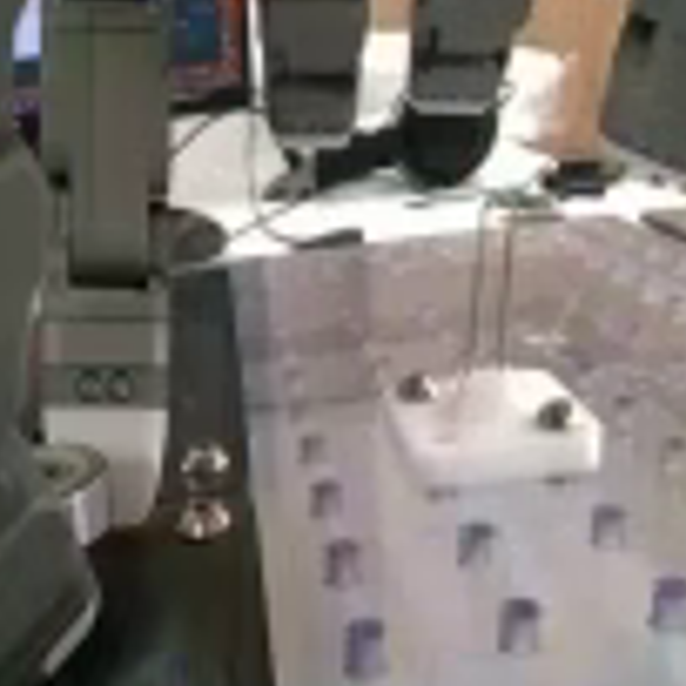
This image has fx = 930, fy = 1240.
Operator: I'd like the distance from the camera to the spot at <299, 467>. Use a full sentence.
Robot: The spot at <299, 467> lies at roughly 20.2 centimeters from the camera.
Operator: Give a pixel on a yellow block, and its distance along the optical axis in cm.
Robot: This image doesn't seem to have a yellow block in it.
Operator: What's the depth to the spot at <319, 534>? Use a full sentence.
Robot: The distance from the camera to the spot at <319, 534> comes out to 17.5 centimeters.
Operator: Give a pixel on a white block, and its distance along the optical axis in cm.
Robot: <494, 427>, 19.6 centimeters
